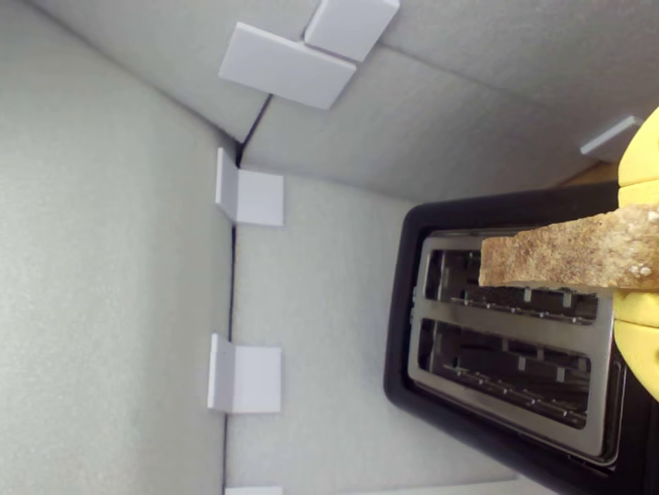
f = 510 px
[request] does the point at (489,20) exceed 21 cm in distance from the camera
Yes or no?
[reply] yes
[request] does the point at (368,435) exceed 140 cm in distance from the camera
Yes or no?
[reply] no
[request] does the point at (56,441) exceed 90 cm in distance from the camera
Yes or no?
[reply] no
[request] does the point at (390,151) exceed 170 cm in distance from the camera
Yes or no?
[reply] no
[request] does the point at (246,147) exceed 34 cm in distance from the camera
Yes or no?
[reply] yes
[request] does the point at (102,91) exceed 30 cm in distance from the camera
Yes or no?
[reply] yes
